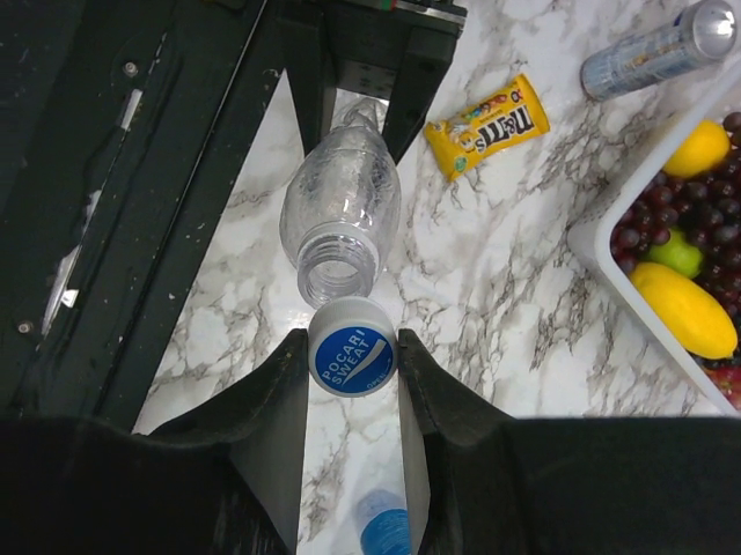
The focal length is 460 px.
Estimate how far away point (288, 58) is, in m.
0.22
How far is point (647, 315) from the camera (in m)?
0.43
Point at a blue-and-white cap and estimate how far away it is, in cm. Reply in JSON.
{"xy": [351, 330], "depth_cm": 14.4}
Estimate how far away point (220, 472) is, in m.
0.05
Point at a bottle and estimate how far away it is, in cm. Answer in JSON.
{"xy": [343, 195], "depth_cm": 18.8}
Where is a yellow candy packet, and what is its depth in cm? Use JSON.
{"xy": [511, 116], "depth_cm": 45.8}
